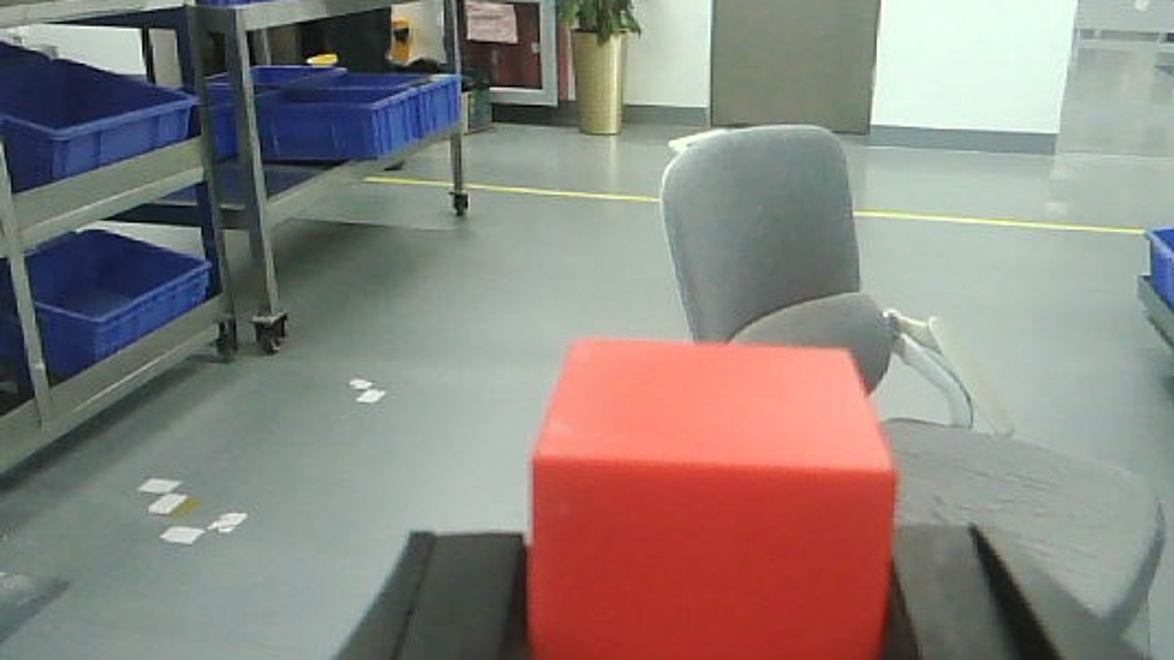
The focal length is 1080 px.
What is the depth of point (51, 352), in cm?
223.5
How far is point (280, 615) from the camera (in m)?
1.75
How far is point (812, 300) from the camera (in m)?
1.44
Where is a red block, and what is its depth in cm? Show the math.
Pixel: (711, 536)
Edges: (532, 548), (888, 561)
Span in pixels = √((888 − 532)² + (561 − 548)²) = 356 px
Physical span ≈ 3.1 cm
Distance = focal length × physical span / span in pixels = 1080 × 3.1 / 356 = 9.4 cm
